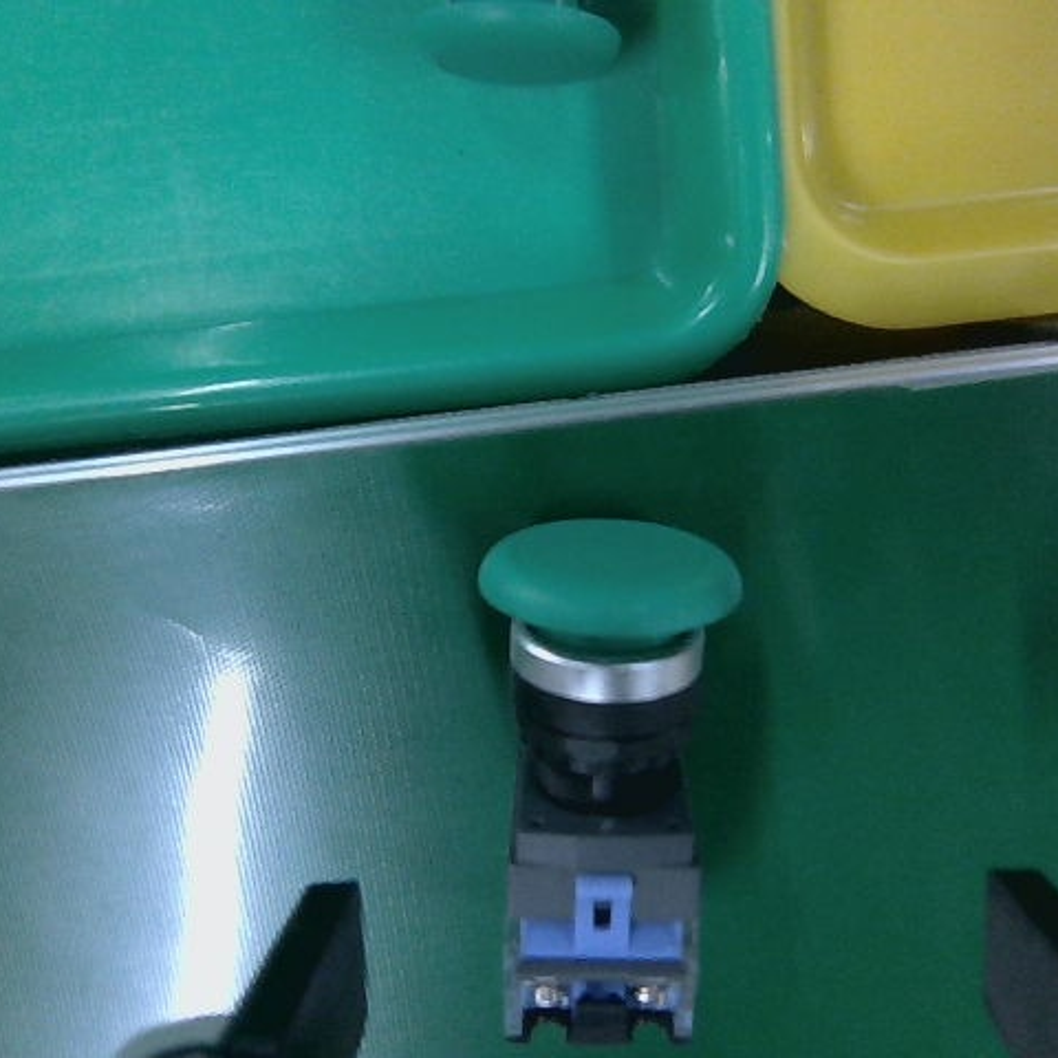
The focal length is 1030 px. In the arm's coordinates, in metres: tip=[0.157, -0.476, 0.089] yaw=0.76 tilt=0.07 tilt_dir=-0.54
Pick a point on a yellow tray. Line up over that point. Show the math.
Yellow tray: pixel (999, 159)
Going straight down, the gripper lands at: (666, 898)
Offset right in the image ~ 0.080 m
Offset up in the image ~ 0.122 m
Image right, in the arm's axes = (cos(yaw), sin(yaw)) = (cos(0.76), sin(0.76)) = (0.725, 0.689)
Image up, in the arm's axes = (-sin(yaw), cos(yaw)) = (-0.689, 0.725)
Move = offset right * image right + offset up * image up = 0.080 * (0.725, 0.689) + 0.122 * (-0.689, 0.725) = (-0.026, 0.144) m
Target = tip + move = (0.157, -0.476) + (-0.026, 0.144) = (0.131, -0.332) m
Distance to move = sqrt((-0.026)**2 + 0.144**2) = 0.146 m
Lined up to begin with (within 0.02 m)? 0.146 >= 0.02, so no
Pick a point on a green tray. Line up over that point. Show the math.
Green tray: pixel (186, 219)
Going straight down, the gripper lands at: (666, 898)
Offset right in the image ~ -0.094 m
Offset up in the image ~ 0.113 m
Image right, in the arm's axes = (cos(yaw), sin(yaw)) = (cos(0.76), sin(0.76)) = (0.725, 0.689)
Image up, in the arm's axes = (-sin(yaw), cos(yaw)) = (-0.689, 0.725)
Move = offset right * image right + offset up * image up = -0.094 * (0.725, 0.689) + 0.113 * (-0.689, 0.725) = (-0.146, 0.017) m
Target = tip + move = (0.157, -0.476) + (-0.146, 0.017) = (0.011, -0.459) m
Distance to move = sqrt((-0.146)**2 + 0.017**2) = 0.147 m
Lined up to begin with (within 0.02 m)? 0.147 >= 0.02, so no
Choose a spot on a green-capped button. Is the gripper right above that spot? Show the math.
Green-capped button: pixel (602, 583)
Going straight down, the gripper lands at: (666, 898)
Offset right in the image ~ -0.009 m
Offset up in the image ~ 0.049 m
Image right, in the arm's axes = (cos(yaw), sin(yaw)) = (cos(0.76), sin(0.76)) = (0.725, 0.689)
Image up, in the arm's axes = (-sin(yaw), cos(yaw)) = (-0.689, 0.725)
Move = offset right * image right + offset up * image up = -0.009 * (0.725, 0.689) + 0.049 * (-0.689, 0.725) = (-0.040, 0.029) m
Target = tip + move = (0.157, -0.476) + (-0.040, 0.029) = (0.117, -0.447) m
Distance to move = sqrt((-0.040)**2 + 0.029**2) = 0.049 m
Lined up (within 0.02 m)? 0.049 >= 0.02, so no
